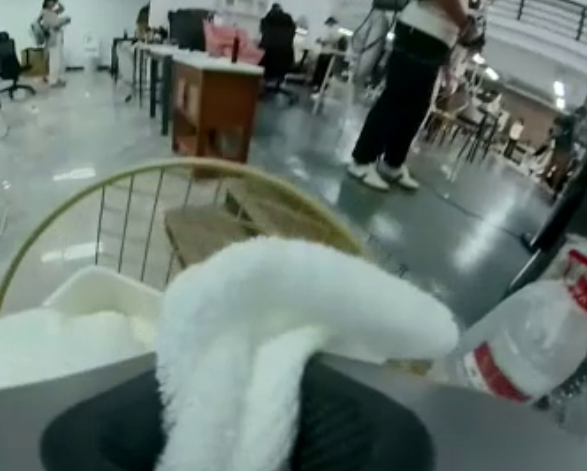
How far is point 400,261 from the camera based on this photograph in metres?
1.093

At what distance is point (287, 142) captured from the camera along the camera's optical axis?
203.6 cm

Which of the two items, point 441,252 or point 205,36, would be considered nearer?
point 441,252

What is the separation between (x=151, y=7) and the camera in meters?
2.623

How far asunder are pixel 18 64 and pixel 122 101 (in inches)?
84.96

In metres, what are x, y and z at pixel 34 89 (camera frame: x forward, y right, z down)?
(2.689, -4.143, -2.403)

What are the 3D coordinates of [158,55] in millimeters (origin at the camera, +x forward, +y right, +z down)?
(1853, -1143, -1607)

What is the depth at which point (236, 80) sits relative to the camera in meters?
1.376

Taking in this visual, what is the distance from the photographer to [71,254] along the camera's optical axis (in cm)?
93.7

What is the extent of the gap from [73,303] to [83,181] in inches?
61.73

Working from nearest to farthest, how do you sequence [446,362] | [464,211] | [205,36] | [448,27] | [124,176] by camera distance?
[124,176], [446,362], [448,27], [464,211], [205,36]

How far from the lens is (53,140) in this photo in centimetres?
163.0

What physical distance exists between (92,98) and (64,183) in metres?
2.441

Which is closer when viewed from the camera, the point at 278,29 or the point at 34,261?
the point at 34,261

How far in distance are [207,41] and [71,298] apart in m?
3.339

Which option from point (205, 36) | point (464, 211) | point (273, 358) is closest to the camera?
point (273, 358)

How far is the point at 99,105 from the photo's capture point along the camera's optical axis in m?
2.522

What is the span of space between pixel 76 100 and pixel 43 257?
10.313 feet

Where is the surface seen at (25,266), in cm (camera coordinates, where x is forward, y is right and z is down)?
(79.1, -113.4, 16.0)

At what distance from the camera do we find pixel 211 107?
1.376m

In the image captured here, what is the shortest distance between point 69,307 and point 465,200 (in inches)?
93.68

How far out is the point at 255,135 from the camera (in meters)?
2.064

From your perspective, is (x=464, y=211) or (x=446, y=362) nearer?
(x=446, y=362)
